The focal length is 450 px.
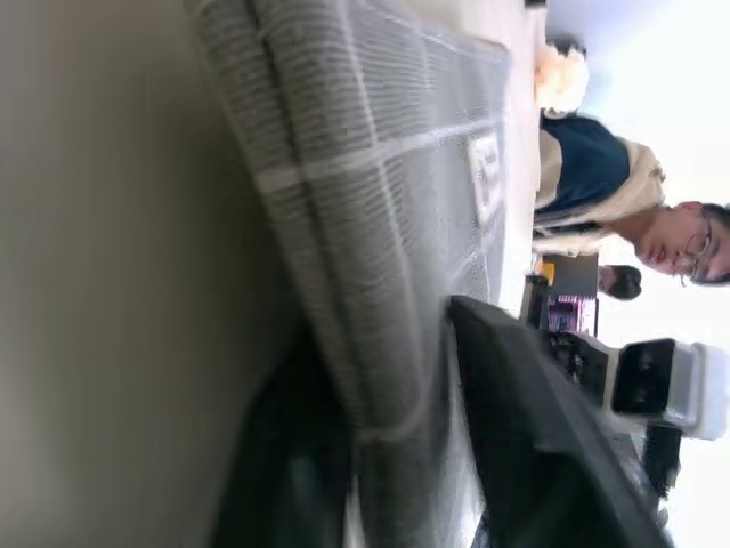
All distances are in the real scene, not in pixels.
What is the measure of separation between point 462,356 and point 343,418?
0.024 m

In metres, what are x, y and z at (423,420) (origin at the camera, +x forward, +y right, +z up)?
(0.070, 0.009, -0.023)

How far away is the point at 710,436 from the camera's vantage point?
0.739ft

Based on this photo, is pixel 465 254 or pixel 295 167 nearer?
pixel 295 167

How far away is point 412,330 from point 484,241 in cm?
9.0

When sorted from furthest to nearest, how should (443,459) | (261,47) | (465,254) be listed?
1. (465,254)
2. (443,459)
3. (261,47)

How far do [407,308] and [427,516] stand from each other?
0.038 m

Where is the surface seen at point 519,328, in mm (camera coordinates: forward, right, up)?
(73, 25, -8)

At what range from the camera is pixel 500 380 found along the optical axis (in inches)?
2.47

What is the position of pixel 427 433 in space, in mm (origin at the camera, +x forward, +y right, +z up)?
(72, 10, -25)

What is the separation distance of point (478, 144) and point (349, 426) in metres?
0.111

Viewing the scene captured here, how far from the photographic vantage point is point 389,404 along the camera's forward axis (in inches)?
2.53

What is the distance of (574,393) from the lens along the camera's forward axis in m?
0.064

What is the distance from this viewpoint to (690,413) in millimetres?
227

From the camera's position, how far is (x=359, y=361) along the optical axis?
61mm

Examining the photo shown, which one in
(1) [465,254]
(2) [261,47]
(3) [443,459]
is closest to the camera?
(2) [261,47]

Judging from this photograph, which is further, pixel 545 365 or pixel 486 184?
pixel 486 184

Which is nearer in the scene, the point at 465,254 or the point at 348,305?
the point at 348,305

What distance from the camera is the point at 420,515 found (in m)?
0.074

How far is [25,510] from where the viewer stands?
0.061 m

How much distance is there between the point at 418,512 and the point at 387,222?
0.158 feet

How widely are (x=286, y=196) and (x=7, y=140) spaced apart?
0.115 ft

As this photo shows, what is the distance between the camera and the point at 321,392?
0.061 meters
